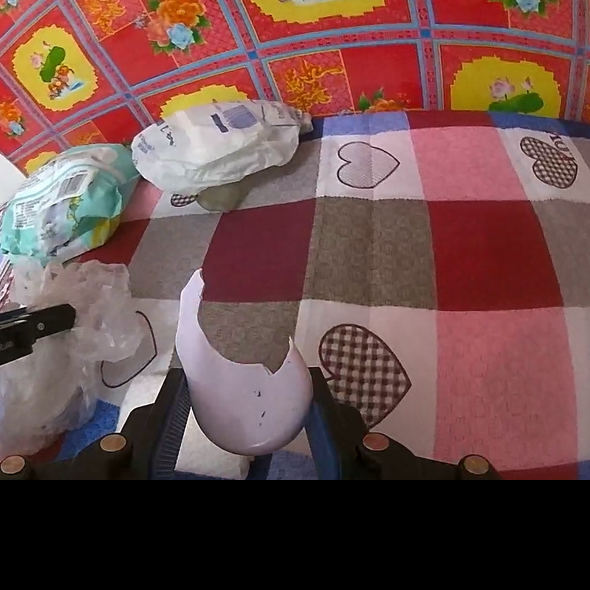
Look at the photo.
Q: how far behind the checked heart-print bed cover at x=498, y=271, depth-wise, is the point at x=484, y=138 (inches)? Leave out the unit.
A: 2.7
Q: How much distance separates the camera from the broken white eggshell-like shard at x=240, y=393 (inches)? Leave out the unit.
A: 4.1
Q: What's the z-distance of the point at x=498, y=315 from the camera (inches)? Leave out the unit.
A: 6.0
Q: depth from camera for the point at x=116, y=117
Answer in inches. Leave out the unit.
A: 13.7
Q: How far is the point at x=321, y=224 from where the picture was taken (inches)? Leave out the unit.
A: 8.7
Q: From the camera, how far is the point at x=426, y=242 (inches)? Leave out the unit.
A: 7.6
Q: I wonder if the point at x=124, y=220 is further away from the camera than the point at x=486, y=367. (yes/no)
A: Yes
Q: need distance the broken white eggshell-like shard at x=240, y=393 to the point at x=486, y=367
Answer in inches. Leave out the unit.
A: 4.5
